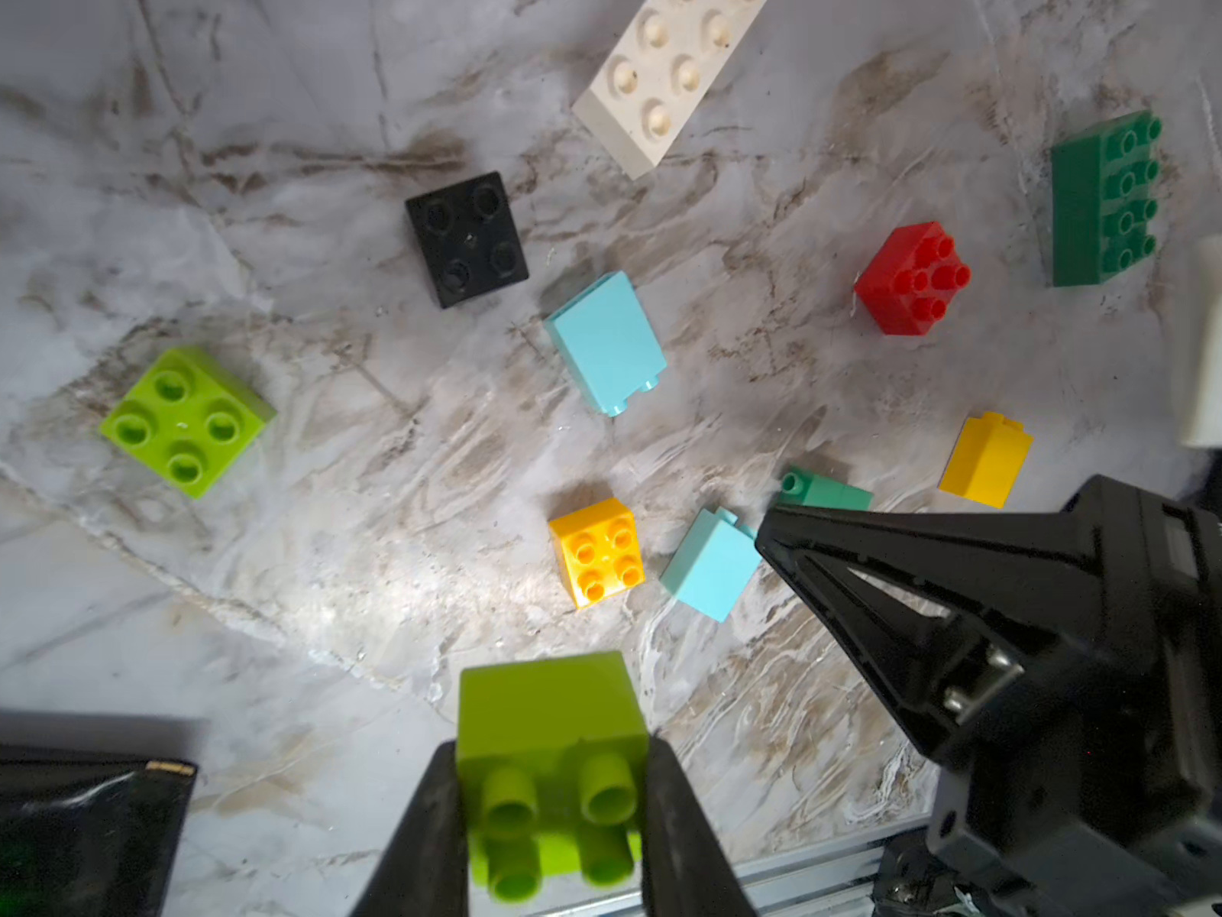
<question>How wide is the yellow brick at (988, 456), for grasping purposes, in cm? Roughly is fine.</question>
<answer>3cm.</answer>
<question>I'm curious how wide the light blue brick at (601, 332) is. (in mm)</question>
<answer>34mm.</answer>
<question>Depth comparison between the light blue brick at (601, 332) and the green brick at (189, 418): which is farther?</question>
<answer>The light blue brick.</answer>
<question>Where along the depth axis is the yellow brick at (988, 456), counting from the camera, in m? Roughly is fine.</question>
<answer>0.26m.</answer>
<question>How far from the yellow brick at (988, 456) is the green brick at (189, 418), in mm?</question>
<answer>351mm.</answer>
